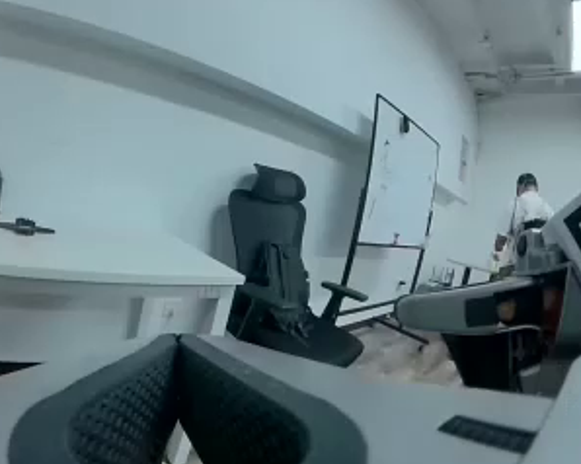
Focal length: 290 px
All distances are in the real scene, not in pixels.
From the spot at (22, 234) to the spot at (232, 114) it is 4 feet.
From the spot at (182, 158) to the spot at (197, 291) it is 3 feet.
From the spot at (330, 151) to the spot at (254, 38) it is 3 feet.
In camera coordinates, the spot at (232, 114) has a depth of 5 feet.
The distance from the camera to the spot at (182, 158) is 4 feet.
